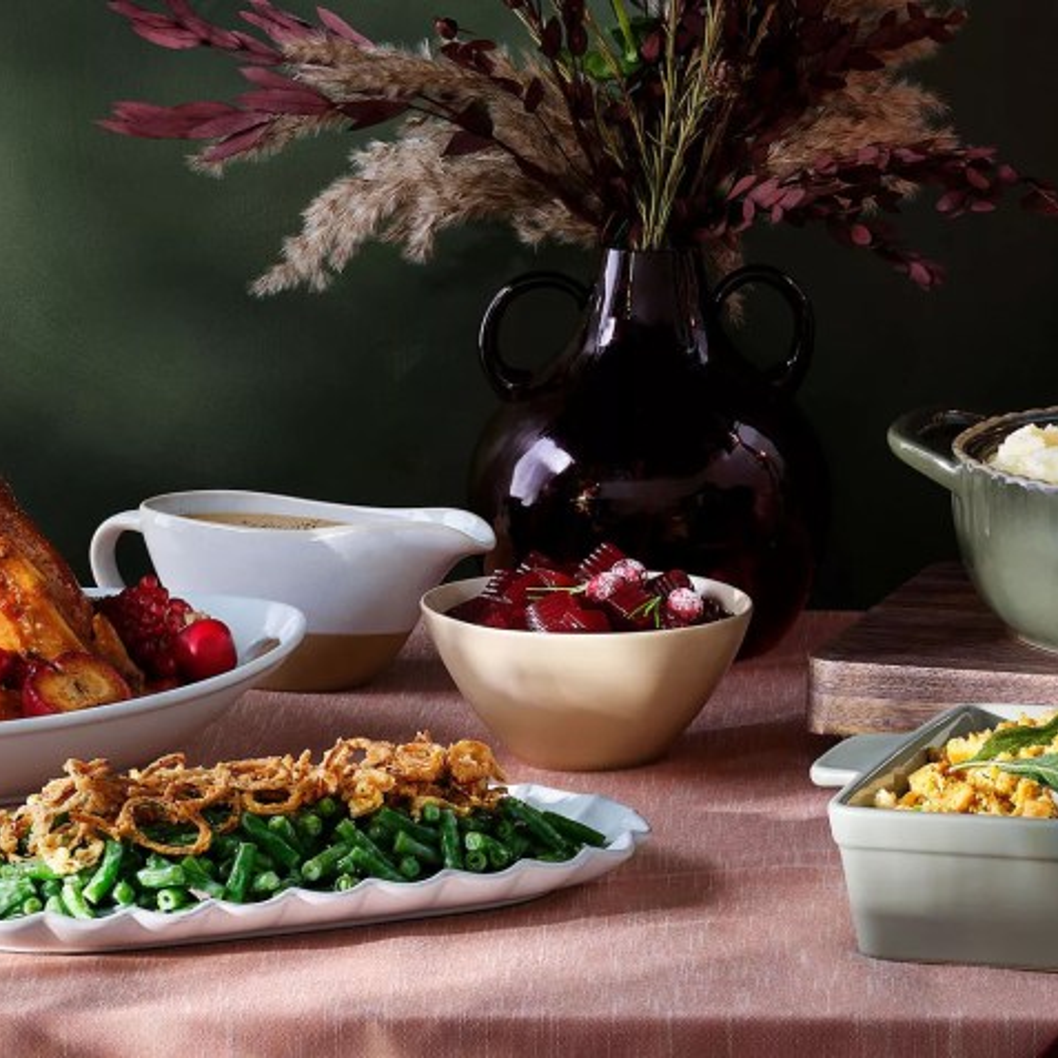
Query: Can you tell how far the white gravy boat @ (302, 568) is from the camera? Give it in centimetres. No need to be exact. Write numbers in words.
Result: two hundred fourteen centimetres
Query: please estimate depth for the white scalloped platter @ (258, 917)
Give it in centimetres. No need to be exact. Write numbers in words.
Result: one hundred sixty-six centimetres
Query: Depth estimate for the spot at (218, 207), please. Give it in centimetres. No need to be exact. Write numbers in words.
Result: two hundred fifty-nine centimetres
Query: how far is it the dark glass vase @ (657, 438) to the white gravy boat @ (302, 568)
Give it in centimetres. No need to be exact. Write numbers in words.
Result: twenty-two centimetres
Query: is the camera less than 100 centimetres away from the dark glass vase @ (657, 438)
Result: no
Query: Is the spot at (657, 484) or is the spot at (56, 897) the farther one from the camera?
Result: the spot at (657, 484)
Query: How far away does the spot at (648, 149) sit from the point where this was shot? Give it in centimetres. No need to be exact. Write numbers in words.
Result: two hundred fourteen centimetres
